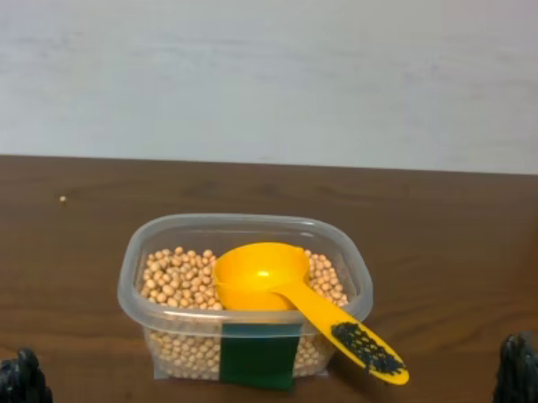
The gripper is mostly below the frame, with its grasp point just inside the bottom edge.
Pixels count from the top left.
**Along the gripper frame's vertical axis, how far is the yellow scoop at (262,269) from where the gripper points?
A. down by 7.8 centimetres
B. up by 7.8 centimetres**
A. down by 7.8 centimetres

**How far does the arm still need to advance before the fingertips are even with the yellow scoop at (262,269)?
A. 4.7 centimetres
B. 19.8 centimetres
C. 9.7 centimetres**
B. 19.8 centimetres

